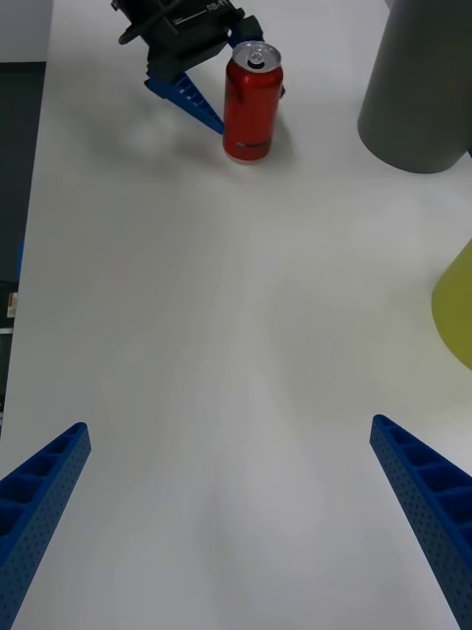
Need depth of the surface at column 101, row 196 from the camera. Report lengths in millimetres. A rough figure will do.
Roughly 417 millimetres.

quick check: the surface at column 404, row 283 or the surface at column 278, row 479 closer to cam?
The surface at column 278, row 479.

Using depth, how far is the surface at column 151, row 472 from the surface at column 404, row 283 (millimetres)? A rough figure will do.
Roughly 318 millimetres.

Calculate the distance from the surface at column 146, row 557 to the surface at column 63, row 351. Report lengths in millimetres. A rough figure will do.
Roughly 178 millimetres.

What is the distance between the camera and the surface at column 151, row 472 (millimetres)? A rough figure will do.
Roughly 304 millimetres.

How far is it from the surface at column 278, row 479 over to the surface at column 32, row 502 (millimetres)? A rough figure will do.
Roughly 239 millimetres.

